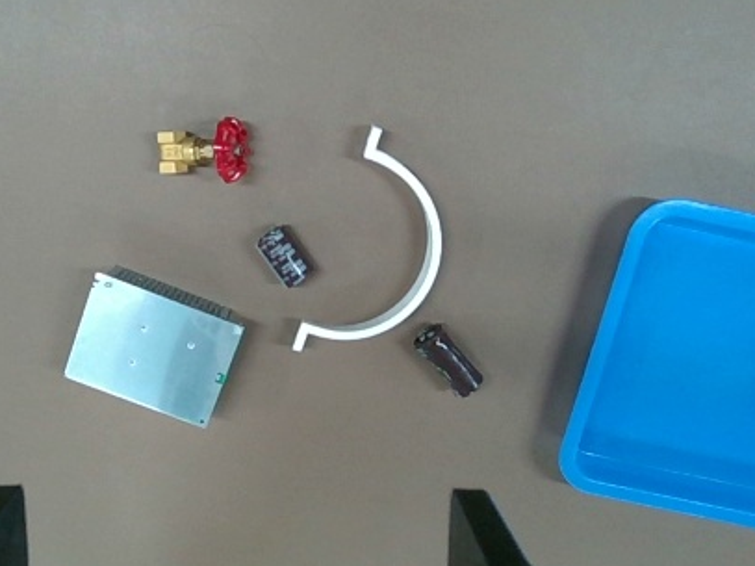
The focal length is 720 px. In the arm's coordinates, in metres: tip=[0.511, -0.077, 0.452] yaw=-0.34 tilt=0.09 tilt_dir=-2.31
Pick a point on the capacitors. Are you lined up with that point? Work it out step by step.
Capacitors: at (284, 257)
Going straight down, the gripper lands at: (288, 242)
Error right in the picture ≈ -0.003 m
Error up in the picture ≈ -0.012 m
Picture right, in the arm's axes = (cos(yaw), sin(yaw)) = (cos(-0.34), sin(-0.34)) = (0.943, -0.333)
Picture up, in the arm's axes = (-sin(yaw), cos(yaw)) = (0.333, 0.943)
Move = error right × picture right + error up × picture up = -0.003 × (0.943, -0.333) + (-0.012) × (0.333, 0.943) = (-0.007, -0.010) m
New position = tip + move = (0.511, -0.077) + (-0.007, -0.010) = (0.504, -0.087) m
Length of the move = √((-0.007)² + (-0.010)²) = 0.012 m
Lined up (within 0.02 m)? 0.012 < 0.02, so yes
